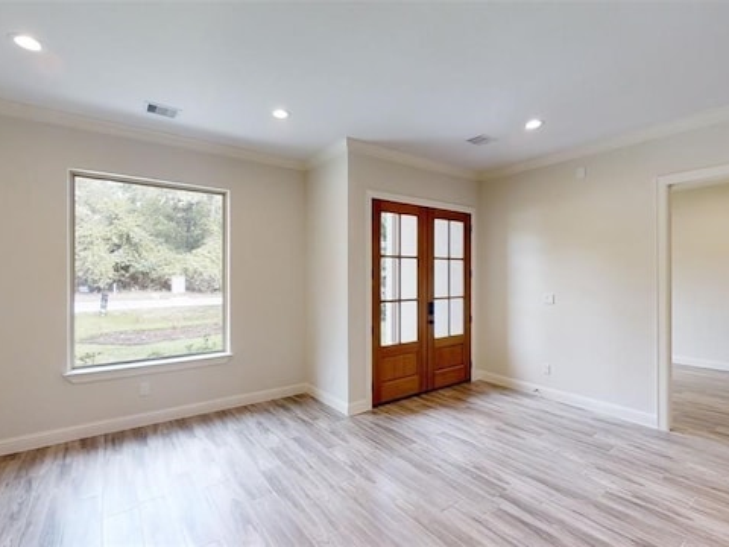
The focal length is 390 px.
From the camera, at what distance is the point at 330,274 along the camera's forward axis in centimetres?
429

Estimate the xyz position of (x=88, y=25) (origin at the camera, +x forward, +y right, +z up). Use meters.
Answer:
(2.10, -1.53, 1.37)

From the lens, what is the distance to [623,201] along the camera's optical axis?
3969 mm

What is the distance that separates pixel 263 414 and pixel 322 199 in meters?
2.40

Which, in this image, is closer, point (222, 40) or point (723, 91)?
point (222, 40)

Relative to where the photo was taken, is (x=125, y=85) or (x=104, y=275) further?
(x=104, y=275)

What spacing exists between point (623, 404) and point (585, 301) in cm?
107

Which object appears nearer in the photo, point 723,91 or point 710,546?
point 710,546

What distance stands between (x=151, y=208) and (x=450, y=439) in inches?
141

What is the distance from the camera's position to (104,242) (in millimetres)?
3537

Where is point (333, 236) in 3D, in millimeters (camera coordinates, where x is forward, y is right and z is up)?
(4238, -348, 407)

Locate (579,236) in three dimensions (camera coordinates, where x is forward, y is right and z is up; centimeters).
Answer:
(432, 235, 41)

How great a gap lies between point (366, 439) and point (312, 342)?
1.52 m

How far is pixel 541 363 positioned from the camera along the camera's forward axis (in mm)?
4656

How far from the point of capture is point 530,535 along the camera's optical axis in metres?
2.17

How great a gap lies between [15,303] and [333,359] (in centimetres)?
284

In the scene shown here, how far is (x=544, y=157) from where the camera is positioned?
14.9ft

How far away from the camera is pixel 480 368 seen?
5309mm

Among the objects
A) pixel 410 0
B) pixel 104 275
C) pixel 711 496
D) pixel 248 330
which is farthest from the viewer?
pixel 248 330

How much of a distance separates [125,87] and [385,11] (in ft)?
6.66

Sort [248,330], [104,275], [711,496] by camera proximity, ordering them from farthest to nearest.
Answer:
[248,330] > [104,275] > [711,496]

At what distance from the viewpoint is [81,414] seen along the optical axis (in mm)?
3335

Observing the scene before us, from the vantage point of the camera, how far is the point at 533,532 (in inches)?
86.4
